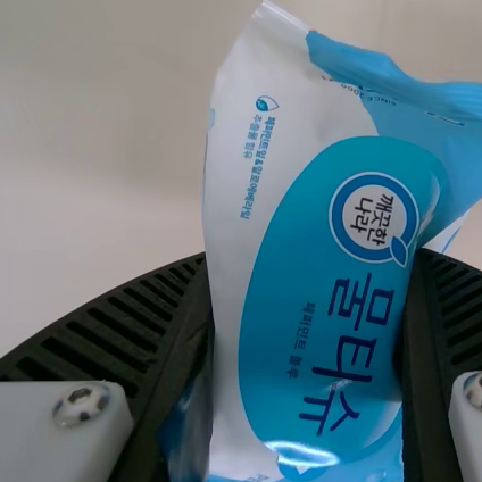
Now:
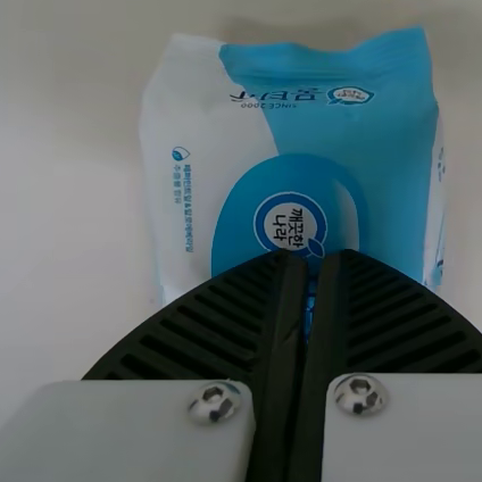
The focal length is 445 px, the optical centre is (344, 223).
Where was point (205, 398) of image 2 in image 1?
on the gripper
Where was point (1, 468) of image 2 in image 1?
on the gripper
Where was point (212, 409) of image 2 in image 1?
on the gripper
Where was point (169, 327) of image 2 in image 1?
on the gripper
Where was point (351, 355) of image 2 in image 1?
on the gripper
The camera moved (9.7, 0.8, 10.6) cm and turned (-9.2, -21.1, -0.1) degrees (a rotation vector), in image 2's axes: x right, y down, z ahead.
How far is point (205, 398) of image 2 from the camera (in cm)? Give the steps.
Match in image 1: it moves with the camera, so can't triangulate
Depth by eye ≈ 6.6 cm
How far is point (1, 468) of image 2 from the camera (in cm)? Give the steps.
Match in image 1: it moves with the camera, so can't triangulate
Depth by eye ≈ 5.6 cm
